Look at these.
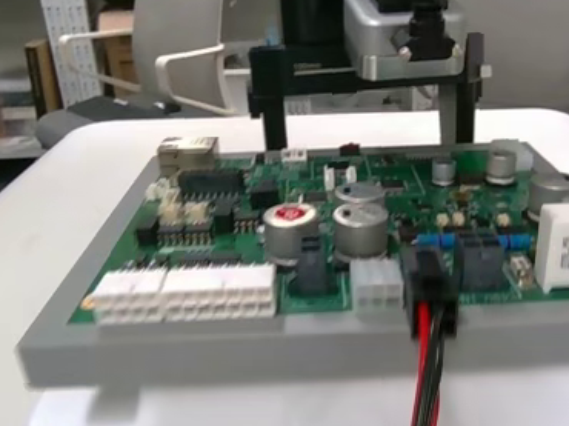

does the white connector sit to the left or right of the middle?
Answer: Right
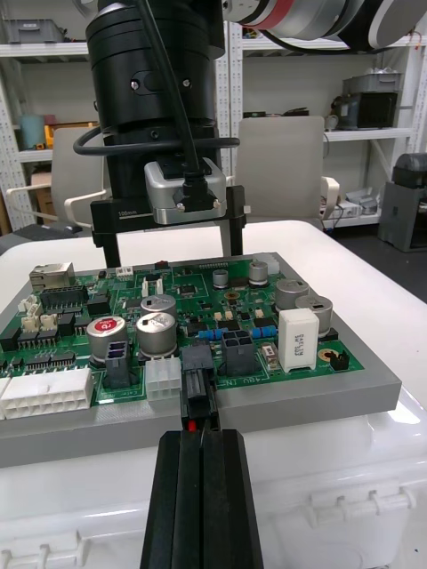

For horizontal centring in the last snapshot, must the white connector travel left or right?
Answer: Right
